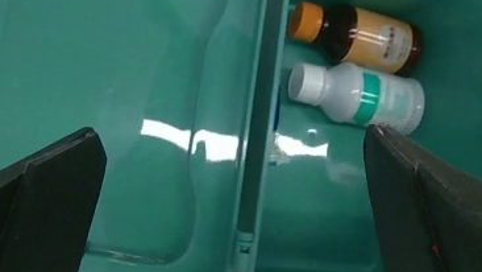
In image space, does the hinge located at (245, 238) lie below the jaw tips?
Yes.
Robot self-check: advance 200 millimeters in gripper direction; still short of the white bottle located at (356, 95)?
No
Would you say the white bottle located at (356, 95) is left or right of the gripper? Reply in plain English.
With the gripper as reference, the white bottle located at (356, 95) sits to the right.
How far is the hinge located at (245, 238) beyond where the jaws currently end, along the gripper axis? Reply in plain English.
For the fingertips to be even with the hinge located at (245, 238), the arm must advance 1.8 centimeters.
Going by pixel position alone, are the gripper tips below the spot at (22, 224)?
No.
